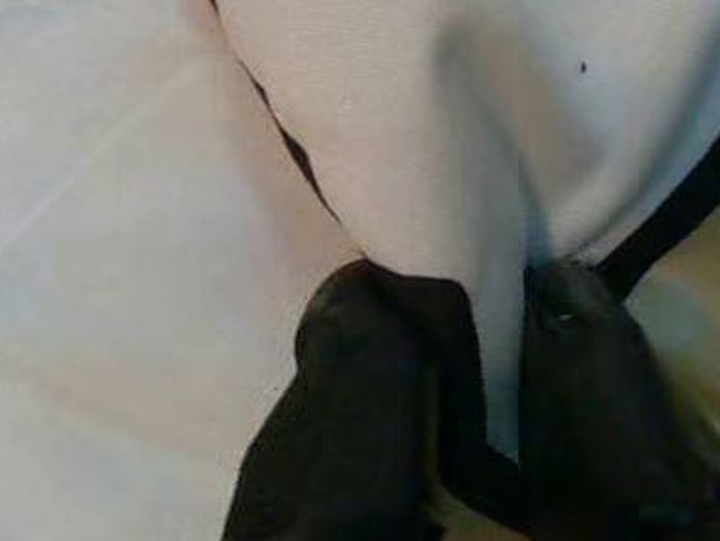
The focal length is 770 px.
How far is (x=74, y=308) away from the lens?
0.386ft

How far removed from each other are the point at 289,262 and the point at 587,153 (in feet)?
0.149

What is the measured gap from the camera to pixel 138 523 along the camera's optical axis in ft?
0.383

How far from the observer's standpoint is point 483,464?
78 mm

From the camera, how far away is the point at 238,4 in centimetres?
8.4

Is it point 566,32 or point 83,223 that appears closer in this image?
point 566,32

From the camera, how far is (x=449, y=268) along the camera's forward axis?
7.5cm

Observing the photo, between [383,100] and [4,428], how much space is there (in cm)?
8.4

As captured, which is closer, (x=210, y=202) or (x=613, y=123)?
(x=613, y=123)

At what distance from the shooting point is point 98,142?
0.118 m

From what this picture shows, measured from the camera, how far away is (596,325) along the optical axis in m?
0.072

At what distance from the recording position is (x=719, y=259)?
9.5cm

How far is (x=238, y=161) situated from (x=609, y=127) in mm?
53

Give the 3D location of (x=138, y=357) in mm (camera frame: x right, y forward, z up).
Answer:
(-32, 115, -13)

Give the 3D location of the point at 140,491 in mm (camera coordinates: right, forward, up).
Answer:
(-33, 117, -33)

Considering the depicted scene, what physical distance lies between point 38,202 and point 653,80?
0.091m

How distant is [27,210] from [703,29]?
0.324ft

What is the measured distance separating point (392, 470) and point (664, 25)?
54mm

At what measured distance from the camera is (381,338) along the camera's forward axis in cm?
7.0

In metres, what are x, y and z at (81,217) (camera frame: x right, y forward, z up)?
(-0.042, 0.118, 0.008)

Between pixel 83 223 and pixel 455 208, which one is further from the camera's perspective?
pixel 83 223
